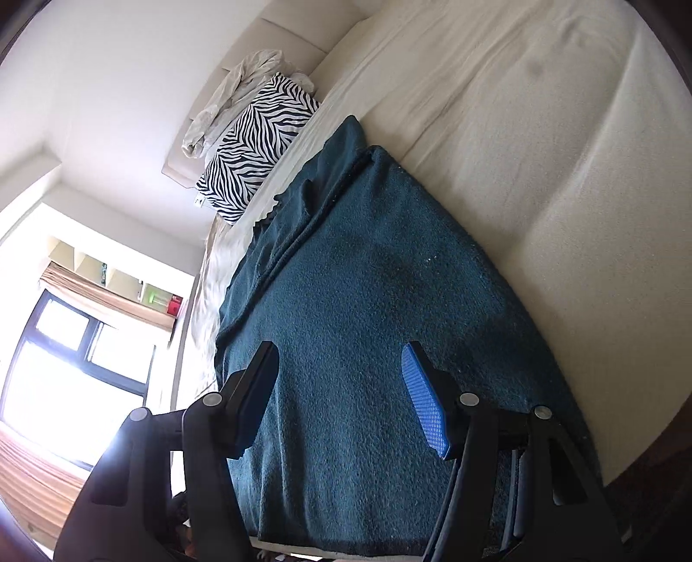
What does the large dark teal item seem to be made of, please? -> Soft fabric
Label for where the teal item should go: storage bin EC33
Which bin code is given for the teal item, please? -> The teal item should go in bin EC33.
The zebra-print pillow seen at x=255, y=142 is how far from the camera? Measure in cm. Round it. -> 82
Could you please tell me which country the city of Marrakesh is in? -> Marrakesh is in Morocco.
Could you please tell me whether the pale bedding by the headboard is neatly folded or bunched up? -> Bunched up
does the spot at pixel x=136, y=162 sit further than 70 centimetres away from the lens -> yes
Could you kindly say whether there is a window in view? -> Yes, there is.
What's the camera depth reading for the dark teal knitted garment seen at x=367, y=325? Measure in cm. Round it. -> 19
